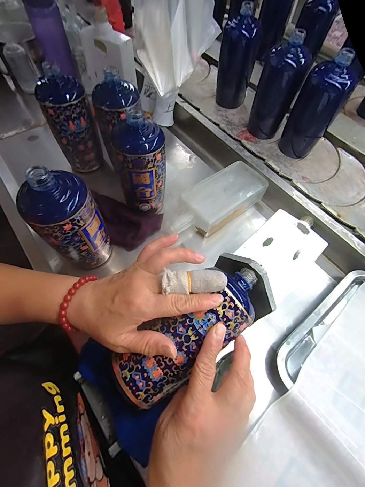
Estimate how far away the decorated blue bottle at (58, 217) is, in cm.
31.7
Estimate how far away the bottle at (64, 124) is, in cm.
43.5
